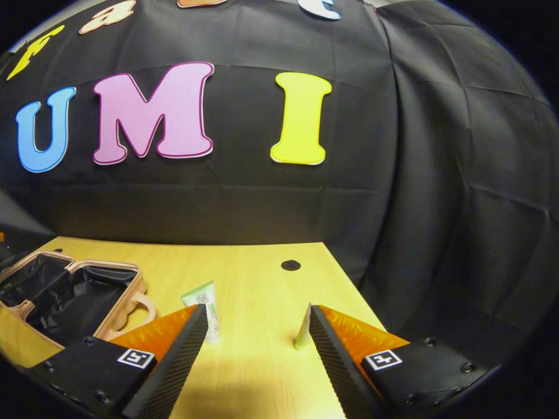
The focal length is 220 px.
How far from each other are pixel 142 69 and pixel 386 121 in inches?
29.99

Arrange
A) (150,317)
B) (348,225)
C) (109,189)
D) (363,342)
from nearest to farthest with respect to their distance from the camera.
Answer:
1. (363,342)
2. (150,317)
3. (109,189)
4. (348,225)

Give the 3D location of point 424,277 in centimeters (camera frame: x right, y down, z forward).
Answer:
(50.8, 25.7, 58.8)

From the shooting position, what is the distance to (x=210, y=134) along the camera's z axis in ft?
1.659

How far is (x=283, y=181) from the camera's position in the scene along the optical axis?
60.8 cm

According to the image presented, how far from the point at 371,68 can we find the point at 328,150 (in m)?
0.386

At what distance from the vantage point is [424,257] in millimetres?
593

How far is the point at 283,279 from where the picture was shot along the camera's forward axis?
1.686 ft

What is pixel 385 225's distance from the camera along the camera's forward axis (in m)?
0.728

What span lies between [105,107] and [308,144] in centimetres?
59.8

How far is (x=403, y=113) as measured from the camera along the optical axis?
59.5 cm

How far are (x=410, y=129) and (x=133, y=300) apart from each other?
944 mm

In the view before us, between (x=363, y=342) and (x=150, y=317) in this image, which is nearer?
(x=363, y=342)

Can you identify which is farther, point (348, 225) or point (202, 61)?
point (348, 225)

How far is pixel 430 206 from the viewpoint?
577 mm

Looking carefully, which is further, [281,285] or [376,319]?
[281,285]

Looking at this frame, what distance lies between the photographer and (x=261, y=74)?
18.46 inches

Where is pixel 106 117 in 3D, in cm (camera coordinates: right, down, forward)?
(-46.3, -29.6, 39.8)

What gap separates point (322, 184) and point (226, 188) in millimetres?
280

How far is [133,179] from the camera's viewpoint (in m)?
0.504

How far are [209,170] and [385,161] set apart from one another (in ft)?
1.853

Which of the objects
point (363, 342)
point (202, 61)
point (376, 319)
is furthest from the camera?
point (202, 61)

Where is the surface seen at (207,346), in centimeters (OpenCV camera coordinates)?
(-11.7, 26.8, 28.5)
